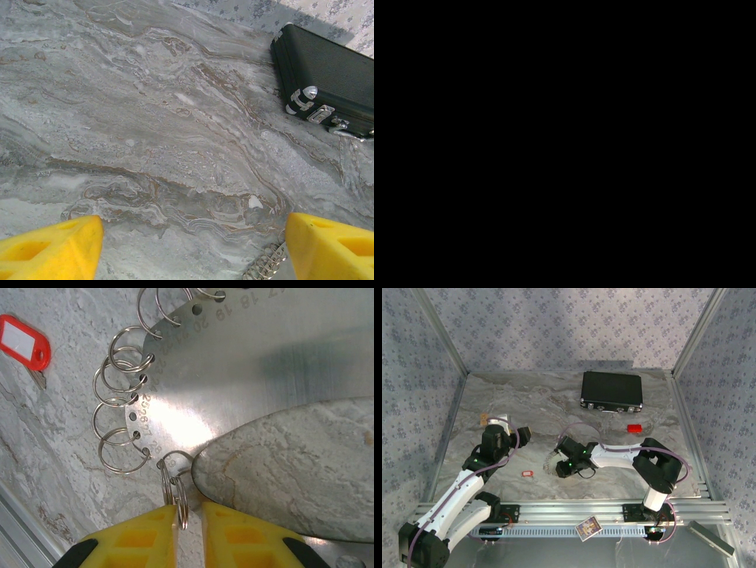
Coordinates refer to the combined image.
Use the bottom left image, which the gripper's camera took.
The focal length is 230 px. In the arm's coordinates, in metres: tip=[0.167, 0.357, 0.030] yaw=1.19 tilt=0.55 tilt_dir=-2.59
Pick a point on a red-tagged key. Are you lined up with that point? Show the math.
Red-tagged key: pixel (22, 340)
Spot straight below the gripper: (202, 501)
Gap right in the picture ≈ -0.111 m
Gap up in the picture ≈ 0.085 m
Picture right, in the arm's axes = (cos(yaw), sin(yaw)) = (cos(1.19), sin(1.19)) = (0.372, 0.928)
Picture up, in the arm's axes = (-sin(yaw), cos(yaw)) = (-0.928, 0.372)
Move = gap right × picture right + gap up × picture up = -0.111 × (0.372, 0.928) + 0.085 × (-0.928, 0.372) = (-0.120, -0.071) m
Target = tip + move = (0.167, 0.357) + (-0.120, -0.071) = (0.047, 0.286) m
Distance to move = √((-0.120)² + (-0.071)²) = 0.139 m
Lined up (within 0.02 m)? 0.139 ≥ 0.02, so no
